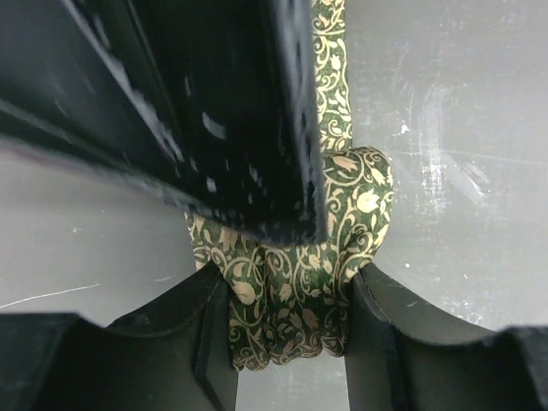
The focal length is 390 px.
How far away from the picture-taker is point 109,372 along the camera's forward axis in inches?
1.78

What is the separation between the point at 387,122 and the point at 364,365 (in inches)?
3.66

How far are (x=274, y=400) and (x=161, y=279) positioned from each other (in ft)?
0.243

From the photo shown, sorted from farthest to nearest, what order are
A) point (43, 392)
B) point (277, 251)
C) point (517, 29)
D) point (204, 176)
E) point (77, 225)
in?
1. point (77, 225)
2. point (517, 29)
3. point (277, 251)
4. point (204, 176)
5. point (43, 392)

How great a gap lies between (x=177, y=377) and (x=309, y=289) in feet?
0.156

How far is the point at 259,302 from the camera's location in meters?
0.104

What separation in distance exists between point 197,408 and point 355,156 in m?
0.072

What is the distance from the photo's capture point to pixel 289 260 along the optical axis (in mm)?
100

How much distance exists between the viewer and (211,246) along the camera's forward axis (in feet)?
0.369

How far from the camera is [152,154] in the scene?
6.3cm

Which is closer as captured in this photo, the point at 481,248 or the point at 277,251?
the point at 277,251

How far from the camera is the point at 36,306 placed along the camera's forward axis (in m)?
0.172

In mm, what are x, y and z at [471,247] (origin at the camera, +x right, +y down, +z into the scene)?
(80, 17, 152)

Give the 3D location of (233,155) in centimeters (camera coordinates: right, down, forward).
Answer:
(-0.7, -0.8, 6.5)

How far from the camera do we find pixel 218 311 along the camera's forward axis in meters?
0.090

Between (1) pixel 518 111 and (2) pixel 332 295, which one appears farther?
(1) pixel 518 111

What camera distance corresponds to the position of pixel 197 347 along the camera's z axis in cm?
7.1

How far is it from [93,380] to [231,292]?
2.59 inches

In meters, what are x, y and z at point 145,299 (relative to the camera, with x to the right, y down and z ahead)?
(-0.055, 0.040, 0.168)

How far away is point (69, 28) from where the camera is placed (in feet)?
0.149

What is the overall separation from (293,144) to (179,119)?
0.019 meters

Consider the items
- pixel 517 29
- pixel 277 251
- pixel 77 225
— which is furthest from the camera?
pixel 77 225

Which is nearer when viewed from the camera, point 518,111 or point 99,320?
point 518,111
